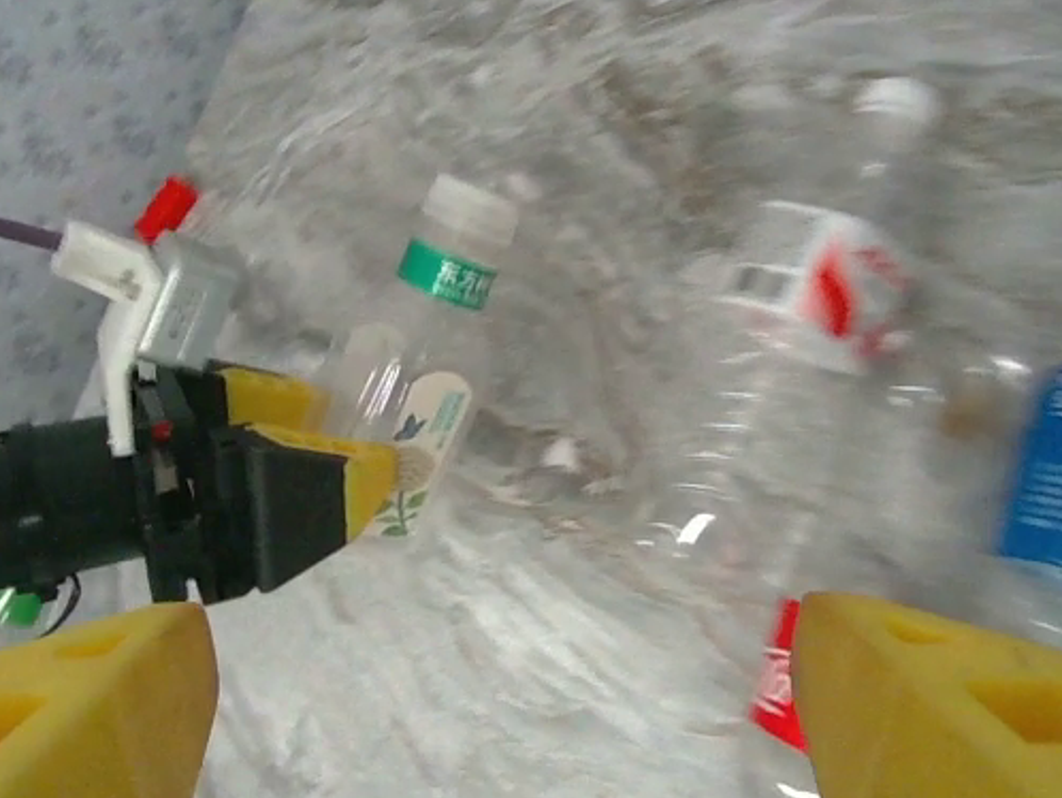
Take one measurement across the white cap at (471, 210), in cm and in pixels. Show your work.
True size ≈ 3.7 cm
Opposite edges: (430, 193), (514, 229)
Size in the image = sqrt((514 - 430)^2 + (229 - 193)^2) = 91 px
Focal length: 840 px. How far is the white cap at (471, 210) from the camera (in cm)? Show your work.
Distance = focal length * true size / size in the image = 840 * 3.7 / 91 = 34.2 cm
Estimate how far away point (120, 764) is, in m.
0.073
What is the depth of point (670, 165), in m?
0.465
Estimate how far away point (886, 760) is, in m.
0.073
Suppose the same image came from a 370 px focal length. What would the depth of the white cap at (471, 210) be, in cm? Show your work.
Distance = focal length * true size / size in the image = 370 * 3.7 / 91 = 15.0 cm
